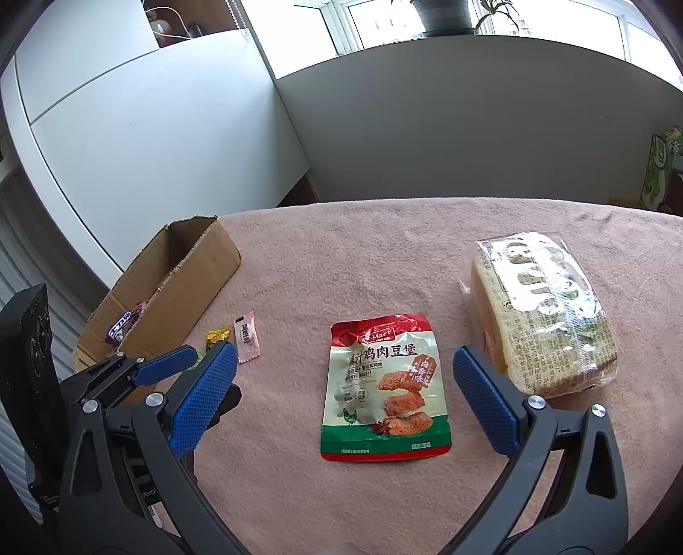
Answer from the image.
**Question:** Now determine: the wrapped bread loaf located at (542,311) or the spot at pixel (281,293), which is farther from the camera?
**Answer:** spot at pixel (281,293)

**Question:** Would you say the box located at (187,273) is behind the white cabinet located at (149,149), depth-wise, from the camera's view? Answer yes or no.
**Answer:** No.

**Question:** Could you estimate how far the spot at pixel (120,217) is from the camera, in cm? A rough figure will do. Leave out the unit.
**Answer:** 32

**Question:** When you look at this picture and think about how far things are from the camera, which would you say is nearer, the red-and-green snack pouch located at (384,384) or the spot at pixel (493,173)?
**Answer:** red-and-green snack pouch located at (384,384)

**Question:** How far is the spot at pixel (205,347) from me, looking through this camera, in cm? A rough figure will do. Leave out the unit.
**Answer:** 22

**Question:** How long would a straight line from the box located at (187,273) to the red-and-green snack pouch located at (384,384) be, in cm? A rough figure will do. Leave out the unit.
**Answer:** 21

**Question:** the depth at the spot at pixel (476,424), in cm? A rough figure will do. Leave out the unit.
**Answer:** 12

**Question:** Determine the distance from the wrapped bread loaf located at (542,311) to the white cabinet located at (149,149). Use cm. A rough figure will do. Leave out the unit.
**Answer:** 57

